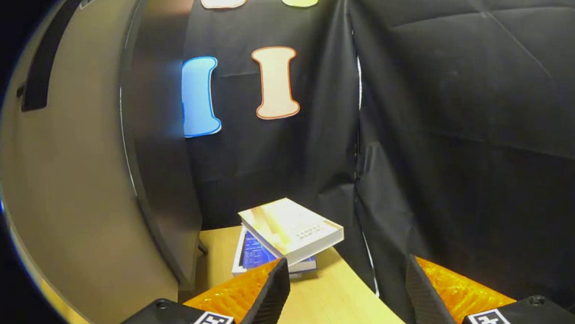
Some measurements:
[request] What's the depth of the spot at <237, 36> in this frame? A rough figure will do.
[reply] It's 30 inches away.
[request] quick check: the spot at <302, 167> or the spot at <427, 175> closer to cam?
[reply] That's the spot at <427, 175>.
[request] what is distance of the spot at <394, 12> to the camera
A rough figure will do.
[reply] It's about 23 inches away.
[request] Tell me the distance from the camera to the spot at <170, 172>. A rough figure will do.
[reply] 17 inches, roughly.
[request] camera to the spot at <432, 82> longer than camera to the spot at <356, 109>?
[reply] No
